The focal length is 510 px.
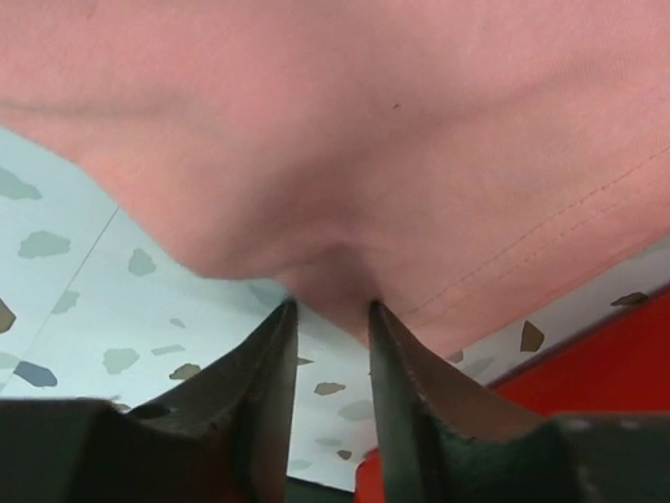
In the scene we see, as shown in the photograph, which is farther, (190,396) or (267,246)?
(267,246)

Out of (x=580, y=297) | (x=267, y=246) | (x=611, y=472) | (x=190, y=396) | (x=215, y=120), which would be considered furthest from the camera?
(x=580, y=297)

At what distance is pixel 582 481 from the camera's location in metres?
0.031

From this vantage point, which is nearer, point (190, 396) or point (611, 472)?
point (611, 472)

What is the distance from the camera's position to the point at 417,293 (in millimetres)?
142

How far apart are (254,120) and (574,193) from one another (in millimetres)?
75

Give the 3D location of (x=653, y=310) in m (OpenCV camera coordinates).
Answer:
(0.092, 0.017, 0.146)

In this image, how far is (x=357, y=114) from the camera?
101 millimetres

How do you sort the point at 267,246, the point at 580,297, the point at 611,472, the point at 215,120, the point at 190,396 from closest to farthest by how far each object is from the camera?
the point at 611,472 < the point at 190,396 < the point at 215,120 < the point at 267,246 < the point at 580,297

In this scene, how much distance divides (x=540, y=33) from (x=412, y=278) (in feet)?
0.222

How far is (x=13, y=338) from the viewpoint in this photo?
0.500 ft

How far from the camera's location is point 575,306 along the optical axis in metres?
0.153

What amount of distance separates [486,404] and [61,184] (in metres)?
0.099

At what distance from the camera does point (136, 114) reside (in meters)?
0.101

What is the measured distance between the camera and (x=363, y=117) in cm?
10.2

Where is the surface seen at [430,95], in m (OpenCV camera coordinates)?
(0.019, -0.030, 0.099)

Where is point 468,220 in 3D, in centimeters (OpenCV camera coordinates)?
(3.3, -0.7, 12.5)

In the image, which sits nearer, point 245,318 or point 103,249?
point 103,249

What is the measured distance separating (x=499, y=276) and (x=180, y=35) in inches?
3.83

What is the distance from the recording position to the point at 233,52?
9.3 cm

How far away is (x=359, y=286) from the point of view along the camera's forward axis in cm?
14.0

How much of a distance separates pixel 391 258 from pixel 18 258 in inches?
3.73

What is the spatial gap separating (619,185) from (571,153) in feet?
0.057
